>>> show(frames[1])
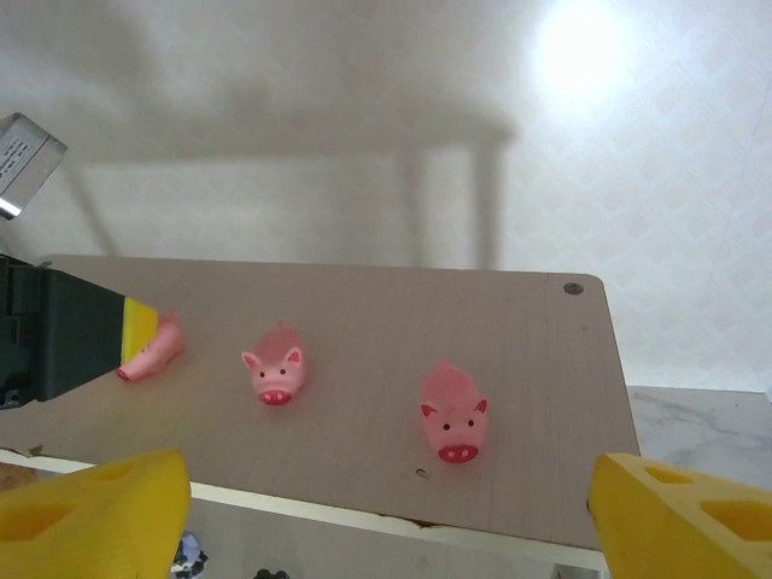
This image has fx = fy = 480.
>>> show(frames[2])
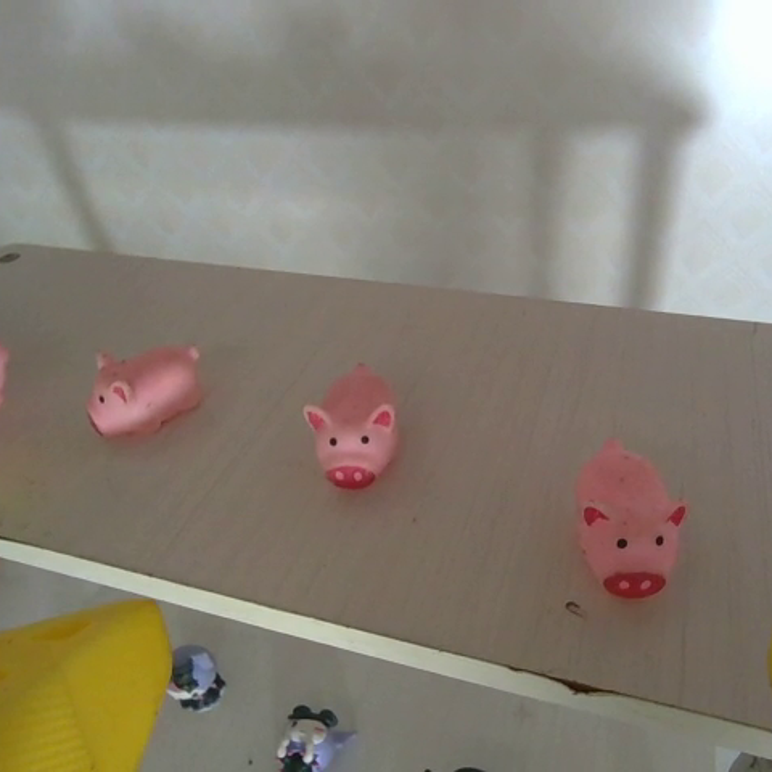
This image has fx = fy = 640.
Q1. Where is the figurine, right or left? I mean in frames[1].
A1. Left.

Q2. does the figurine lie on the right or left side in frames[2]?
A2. Left.

